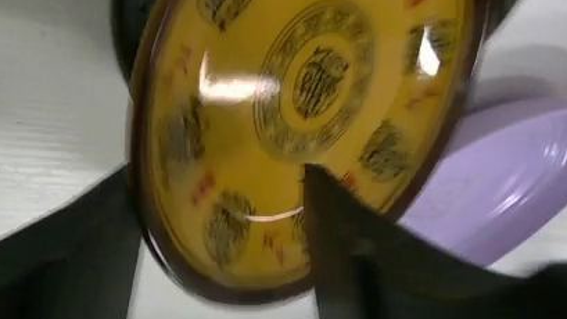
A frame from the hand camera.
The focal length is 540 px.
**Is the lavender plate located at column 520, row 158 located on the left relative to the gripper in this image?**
Nope.

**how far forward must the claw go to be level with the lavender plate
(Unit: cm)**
10.8

